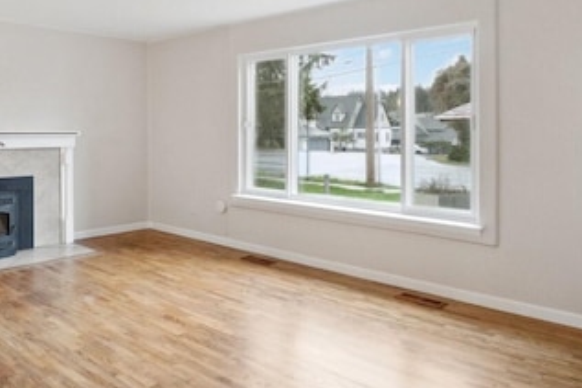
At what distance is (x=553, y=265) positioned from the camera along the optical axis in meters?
3.79

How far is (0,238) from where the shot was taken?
4812 mm

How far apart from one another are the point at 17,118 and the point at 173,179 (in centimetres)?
194

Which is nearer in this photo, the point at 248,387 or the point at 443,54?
the point at 248,387

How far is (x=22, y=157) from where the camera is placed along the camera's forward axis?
506 centimetres

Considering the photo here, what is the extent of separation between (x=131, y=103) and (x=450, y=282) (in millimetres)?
4168

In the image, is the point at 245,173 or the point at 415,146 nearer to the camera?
the point at 415,146

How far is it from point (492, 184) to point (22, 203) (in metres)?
4.42

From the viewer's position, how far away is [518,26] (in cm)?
370

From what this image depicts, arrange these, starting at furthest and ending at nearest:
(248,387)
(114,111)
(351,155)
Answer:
(114,111) → (351,155) → (248,387)

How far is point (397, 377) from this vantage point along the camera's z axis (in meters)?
2.92

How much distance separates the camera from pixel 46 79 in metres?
5.27

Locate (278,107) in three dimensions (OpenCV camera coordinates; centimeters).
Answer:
(-15, -93, 534)

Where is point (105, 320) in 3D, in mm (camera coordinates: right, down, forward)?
(-1265, 840, 3449)

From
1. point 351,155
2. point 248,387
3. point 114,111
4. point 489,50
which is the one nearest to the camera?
point 248,387

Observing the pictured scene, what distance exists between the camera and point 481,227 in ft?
13.2

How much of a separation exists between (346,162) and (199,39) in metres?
2.32

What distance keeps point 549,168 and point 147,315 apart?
2911 mm

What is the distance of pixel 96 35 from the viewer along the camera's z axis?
5671mm

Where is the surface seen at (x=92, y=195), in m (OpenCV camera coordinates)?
(-2.39, 0.01, 5.92)

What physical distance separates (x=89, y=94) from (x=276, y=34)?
2398 millimetres

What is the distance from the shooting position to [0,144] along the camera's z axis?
15.7 feet
